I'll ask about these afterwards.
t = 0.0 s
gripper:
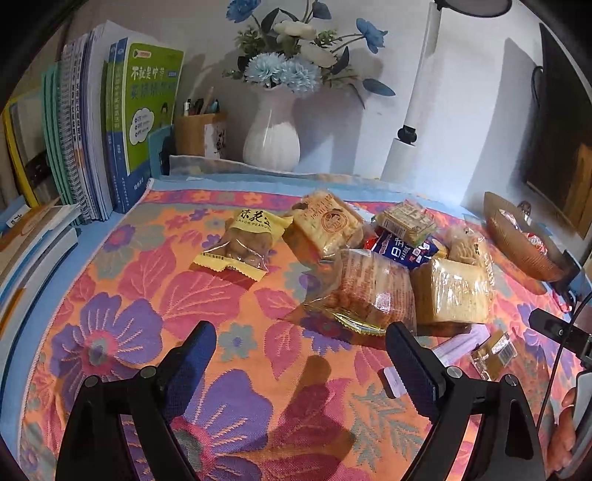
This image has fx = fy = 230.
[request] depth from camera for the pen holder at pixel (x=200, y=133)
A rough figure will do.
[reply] The pen holder at pixel (x=200, y=133) sits about 30 centimetres away.
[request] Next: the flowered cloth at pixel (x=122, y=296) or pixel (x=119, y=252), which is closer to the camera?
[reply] Going with the flowered cloth at pixel (x=122, y=296).
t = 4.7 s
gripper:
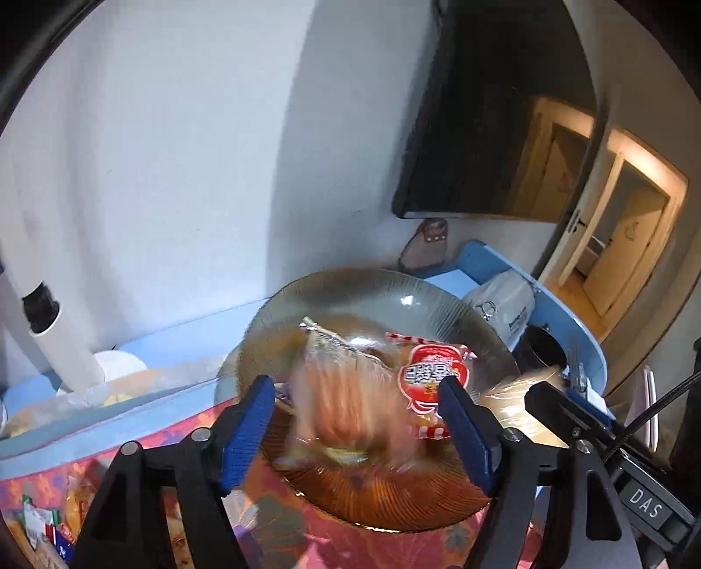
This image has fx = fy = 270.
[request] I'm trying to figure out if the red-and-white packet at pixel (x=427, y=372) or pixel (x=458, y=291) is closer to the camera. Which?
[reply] The red-and-white packet at pixel (x=427, y=372) is in front.
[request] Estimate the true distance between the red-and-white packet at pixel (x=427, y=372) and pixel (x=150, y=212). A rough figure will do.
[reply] It comes to 31 centimetres.
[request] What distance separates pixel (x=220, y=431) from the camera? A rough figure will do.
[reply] Somewhere near 7 centimetres.
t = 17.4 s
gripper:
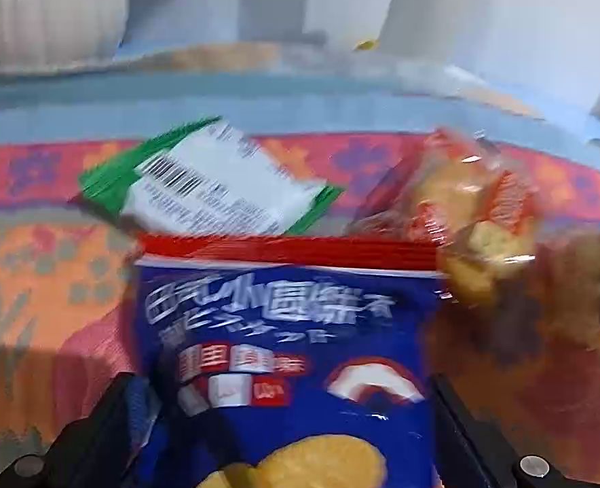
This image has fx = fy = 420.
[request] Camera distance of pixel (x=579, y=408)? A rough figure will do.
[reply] I'd say 13 centimetres.
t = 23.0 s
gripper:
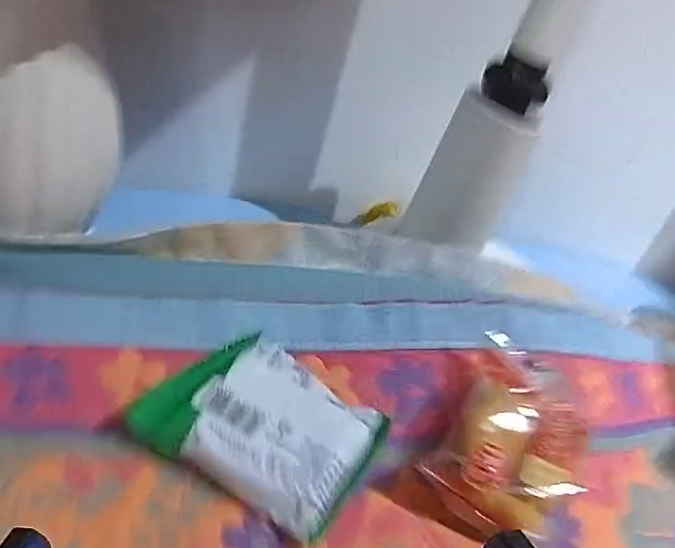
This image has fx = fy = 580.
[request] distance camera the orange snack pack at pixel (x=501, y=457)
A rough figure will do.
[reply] 20 centimetres, roughly.
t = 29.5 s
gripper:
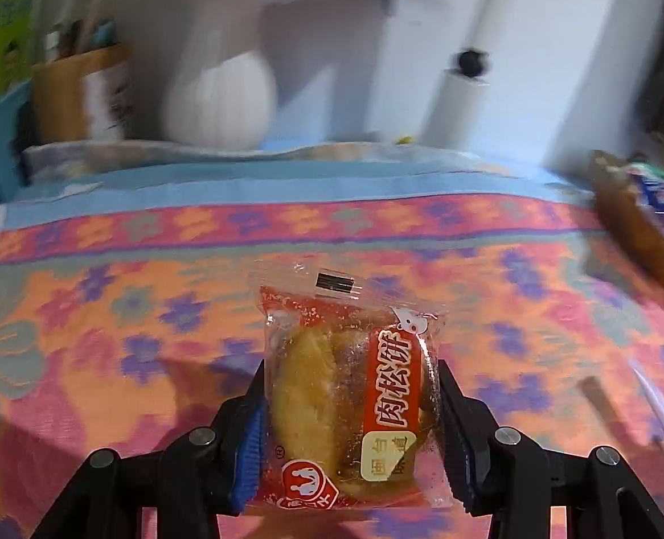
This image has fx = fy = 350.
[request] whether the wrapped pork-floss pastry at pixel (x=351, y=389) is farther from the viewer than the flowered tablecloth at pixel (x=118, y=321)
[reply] No.
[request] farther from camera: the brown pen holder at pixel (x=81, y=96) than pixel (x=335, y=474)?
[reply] Yes.
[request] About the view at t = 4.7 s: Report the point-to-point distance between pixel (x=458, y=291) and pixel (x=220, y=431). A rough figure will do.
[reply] Around 49 centimetres, point to point.
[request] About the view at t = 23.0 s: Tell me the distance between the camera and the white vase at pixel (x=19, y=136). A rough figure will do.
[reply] 20 centimetres or so.
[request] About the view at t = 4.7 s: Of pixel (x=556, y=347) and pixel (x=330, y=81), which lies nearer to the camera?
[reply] I'd say pixel (x=330, y=81).
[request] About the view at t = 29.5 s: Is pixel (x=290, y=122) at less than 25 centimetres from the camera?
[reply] No.
